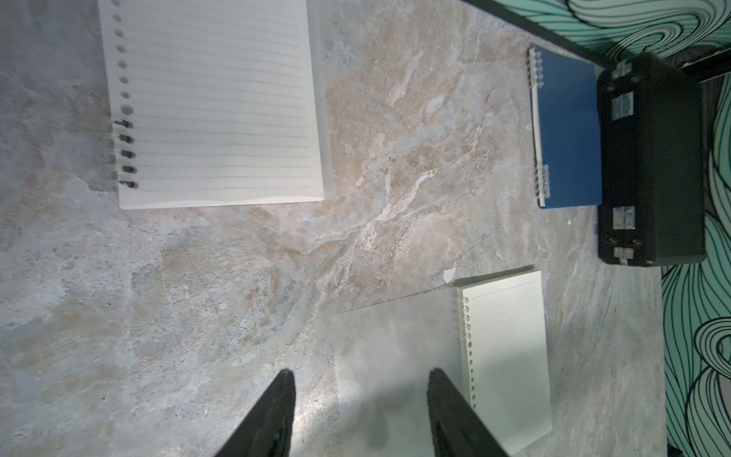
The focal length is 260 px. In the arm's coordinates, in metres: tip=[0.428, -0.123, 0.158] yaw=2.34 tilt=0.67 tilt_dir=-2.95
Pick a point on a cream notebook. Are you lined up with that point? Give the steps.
Cream notebook: pixel (501, 315)
Spot straight below the gripper: (296, 304)
Gap right in the image ~ 0.255 m
Gap up in the image ~ -0.031 m
Image right, in the arm's axes = (cos(yaw), sin(yaw)) = (cos(2.34), sin(2.34)) = (-0.696, 0.718)
Image up, in the arm's axes = (-sin(yaw), cos(yaw)) = (-0.718, -0.696)
Move = gap right * image right + gap up * image up = 0.255 * (-0.696, 0.718) + (-0.031) * (-0.718, -0.696) = (-0.155, 0.205) m
Target = tip + move = (0.428, -0.123) + (-0.155, 0.205) = (0.273, 0.082) m
Distance to move = sqrt((-0.155)**2 + 0.205**2) = 0.257 m
Lined up (within 0.02 m)? 0.257 >= 0.02, so no
